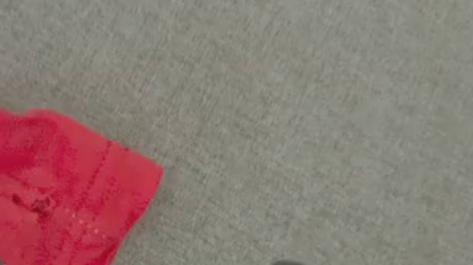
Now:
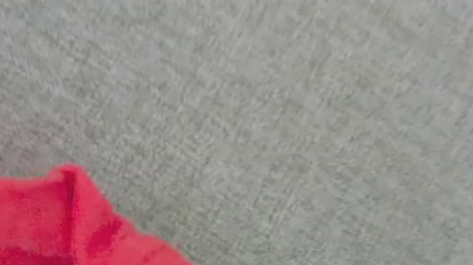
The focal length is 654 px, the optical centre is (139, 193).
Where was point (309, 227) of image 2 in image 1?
[167, 95]
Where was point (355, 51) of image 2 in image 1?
out of view
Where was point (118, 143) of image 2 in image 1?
[33, 40]
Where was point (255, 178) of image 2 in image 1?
[128, 63]
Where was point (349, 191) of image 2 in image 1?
[193, 72]
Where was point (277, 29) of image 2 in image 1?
out of view
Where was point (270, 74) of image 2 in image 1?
out of view
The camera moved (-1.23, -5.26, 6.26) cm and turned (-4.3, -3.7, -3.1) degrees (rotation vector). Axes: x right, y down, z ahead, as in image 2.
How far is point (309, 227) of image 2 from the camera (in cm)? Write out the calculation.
Match in image 1: (167, 95)
Lens distortion: small
Corrected for the turn = (167, 95) rotated by (4.3, 3.7, 3.1) degrees = (217, 46)
Shift in y = 46 - 227 = -181 px
Pixels from centre = 46 - 193 = -147 px
Depth = (focal length * move down - pixels from centre * move ahead) / shift = (654 * (-5.26) - (-147) * 6.26) / (-181) = (-3440.04 - (-920.22)) / (-181) = -2519.82 / (-181) = 13.9 cm
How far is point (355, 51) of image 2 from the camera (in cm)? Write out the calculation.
Match in image 1: out of view, so can't triangulate
Estimated depth: about 14.5 cm
